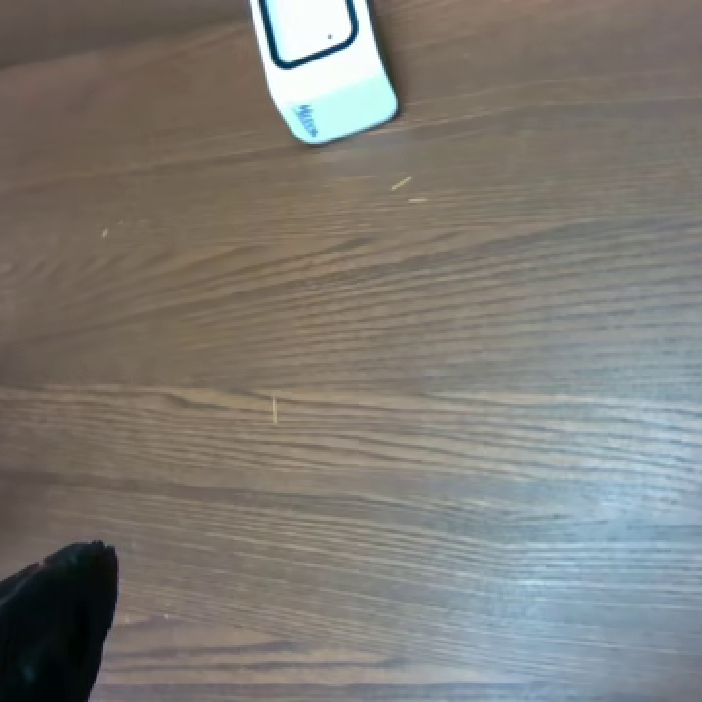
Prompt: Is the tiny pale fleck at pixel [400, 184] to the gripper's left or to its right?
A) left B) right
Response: A

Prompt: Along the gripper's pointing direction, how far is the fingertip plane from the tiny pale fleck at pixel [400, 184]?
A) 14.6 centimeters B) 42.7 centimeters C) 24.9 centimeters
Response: B

